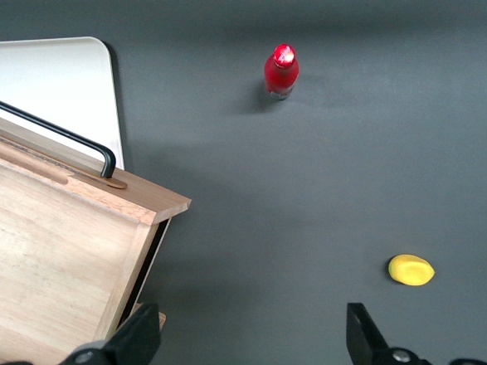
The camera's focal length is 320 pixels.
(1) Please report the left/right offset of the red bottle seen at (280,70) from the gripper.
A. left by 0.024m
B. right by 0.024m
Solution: B.
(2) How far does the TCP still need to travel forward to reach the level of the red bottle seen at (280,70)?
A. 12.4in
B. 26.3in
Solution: A.
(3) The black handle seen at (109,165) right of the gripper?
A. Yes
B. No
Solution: B.
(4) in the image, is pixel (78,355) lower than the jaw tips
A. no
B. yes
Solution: B.
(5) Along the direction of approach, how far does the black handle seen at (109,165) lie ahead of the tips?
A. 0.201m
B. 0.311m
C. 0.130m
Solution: A.
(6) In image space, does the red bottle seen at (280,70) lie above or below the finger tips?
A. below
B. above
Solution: B.
